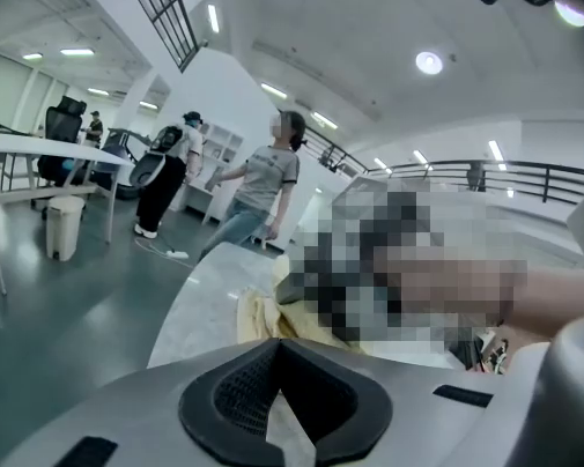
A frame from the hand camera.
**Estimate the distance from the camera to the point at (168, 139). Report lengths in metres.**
about 1.60 meters

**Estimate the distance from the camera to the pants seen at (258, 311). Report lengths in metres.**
about 0.25 meters

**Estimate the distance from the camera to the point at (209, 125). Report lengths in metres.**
about 3.09 meters

